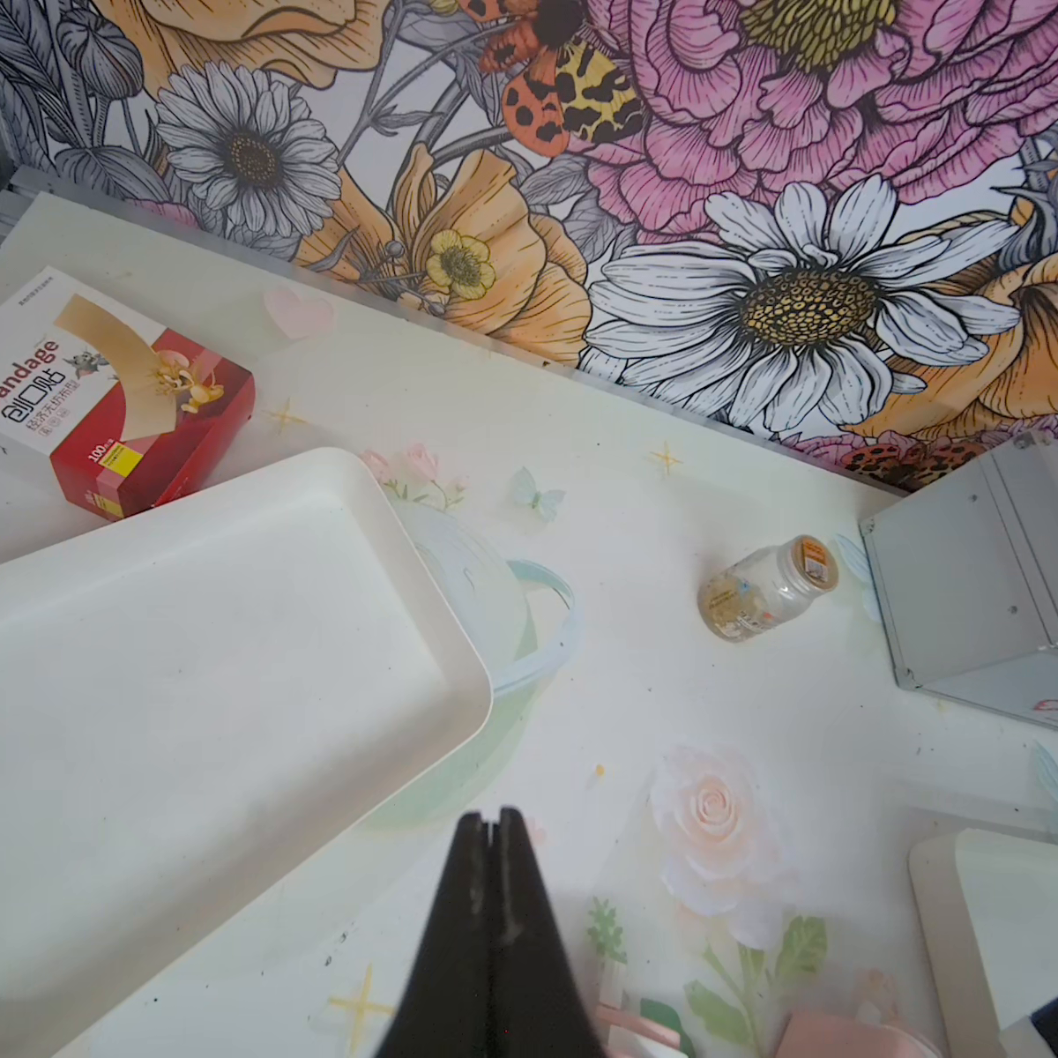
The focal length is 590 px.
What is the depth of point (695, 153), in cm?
40.9
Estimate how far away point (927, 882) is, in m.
0.420
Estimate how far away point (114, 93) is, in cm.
41.7
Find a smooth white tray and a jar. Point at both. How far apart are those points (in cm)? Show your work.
Smooth white tray: pixel (1039, 920), depth: about 45.8 cm
Jar: pixel (746, 600), depth: about 44.0 cm
Gap across the image: about 33.2 cm
Depth gap = 45.8 - 44.0 = 1.8 cm
Straight-line distance = sqrt(gap across the image^2 + depth gap^2) = sqrt(33.2^2 + 1.8^2) = 33.2 cm
